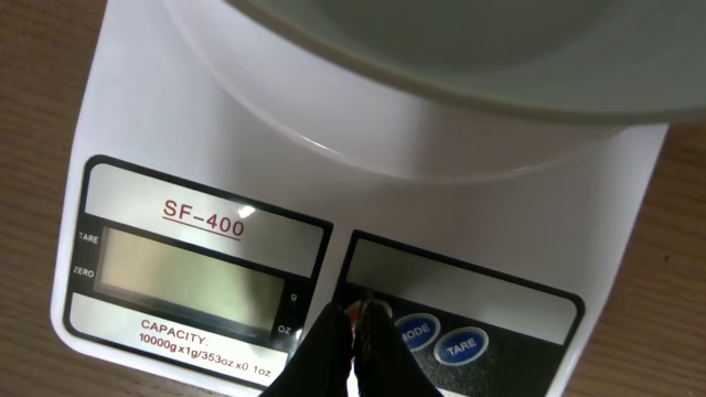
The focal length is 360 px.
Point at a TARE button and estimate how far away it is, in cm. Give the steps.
Pixel: (462, 350)
Endpoints: (436, 357), (487, 335)
Apparent size = √((487 - 436)² + (357 - 335)²) = 56 px
Physical size ≈ 1.6 cm
Distance = focal length · physical size / apparent size = 360 · 1.6 / 56 = 10.3 cm
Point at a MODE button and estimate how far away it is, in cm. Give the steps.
Pixel: (416, 332)
Endpoints: (411, 313), (429, 344)
Apparent size = √((429 - 411)² + (344 - 313)²) = 36 px
Physical size ≈ 1.1 cm
Distance = focal length · physical size / apparent size = 360 · 1.1 / 36 = 11.0 cm
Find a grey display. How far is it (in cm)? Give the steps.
Pixel: (193, 277)
Endpoints: (103, 256), (278, 303)
Apparent size = √((278 - 103)² + (303 - 256)²) = 181 px
Physical size ≈ 5.1 cm
Distance = focal length · physical size / apparent size = 360 · 5.1 / 181 = 10.1 cm
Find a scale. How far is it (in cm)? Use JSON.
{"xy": [145, 145], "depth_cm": 9.4}
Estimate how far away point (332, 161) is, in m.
0.093
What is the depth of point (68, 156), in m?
0.115
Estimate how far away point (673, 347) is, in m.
0.120
